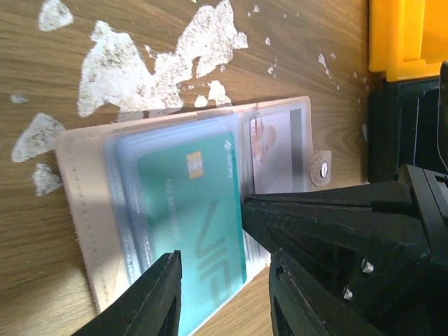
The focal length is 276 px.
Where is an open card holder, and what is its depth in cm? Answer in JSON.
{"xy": [80, 190], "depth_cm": 9.2}
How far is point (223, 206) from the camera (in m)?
0.13
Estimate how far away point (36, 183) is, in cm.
8.6
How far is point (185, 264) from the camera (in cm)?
11.8
